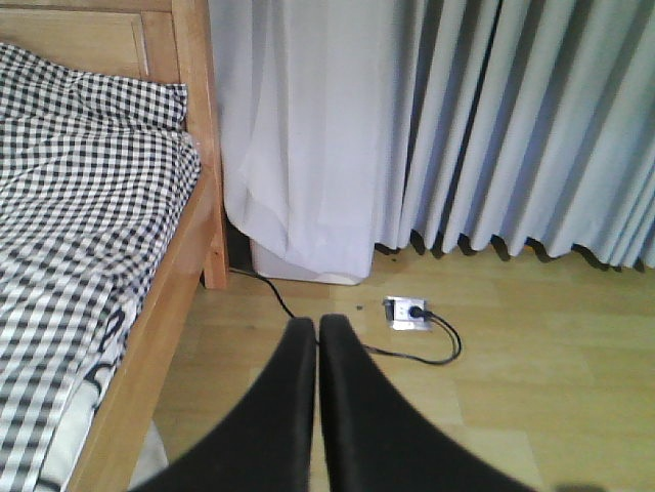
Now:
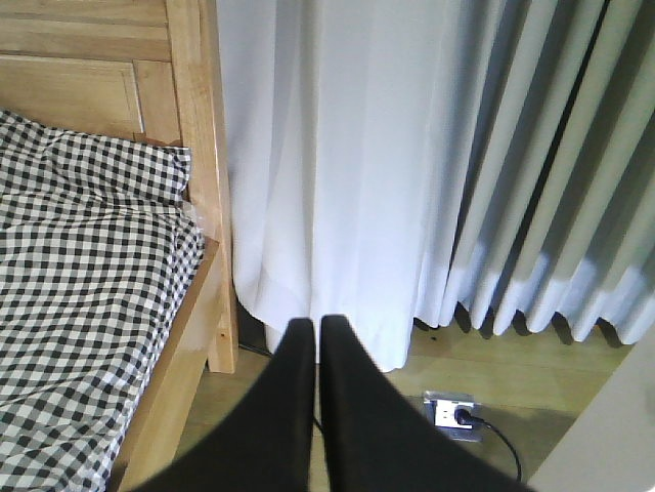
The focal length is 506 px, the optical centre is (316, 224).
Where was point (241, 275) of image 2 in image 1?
[230, 198]
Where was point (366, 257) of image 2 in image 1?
[333, 181]
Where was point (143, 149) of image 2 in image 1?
[149, 85]
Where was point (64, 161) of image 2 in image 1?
[87, 94]
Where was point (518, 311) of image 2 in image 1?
[462, 234]
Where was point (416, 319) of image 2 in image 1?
[378, 244]
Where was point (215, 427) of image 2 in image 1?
on the gripper
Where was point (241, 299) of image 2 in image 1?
[231, 219]
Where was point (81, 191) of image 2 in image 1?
[101, 118]
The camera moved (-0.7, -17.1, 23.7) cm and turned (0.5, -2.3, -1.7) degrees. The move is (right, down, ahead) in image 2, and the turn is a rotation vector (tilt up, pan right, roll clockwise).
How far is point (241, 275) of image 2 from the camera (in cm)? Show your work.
Same point in image 1: (230, 198)
Lens distortion: small
Corrected for the turn = (230, 198) rotated by (-0.5, 2.3, 1.7) degrees = (252, 200)
Parallax in y = 200 - 275 = -75 px
Pixels from centre = 200 - 224 = -24 px
Depth = (focal length × move down - pixels from centre × move ahead) / parallax = (506 × (-17.1) - (-24) × 23.7) / (-75) = (-8652.6 - (-568.8)) / (-75) = -8083.8 / (-75) = 107.8 cm
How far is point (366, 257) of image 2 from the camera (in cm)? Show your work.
Same point in image 1: (333, 181)
Lens distortion: small
Corrected for the turn = (333, 181) rotated by (-0.5, 2.3, 1.7) degrees = (355, 186)
Parallax in y = 186 - 257 = -71 px
Pixels from centre = 186 - 224 = -38 px
Depth = (focal length × move down - pixels from centre × move ahead) / parallax = (506 × (-17.1) - (-38) × 23.7) / (-71) = (-8652.6 - (-900.6)) / (-71) = -7752 / (-71) = 109.2 cm
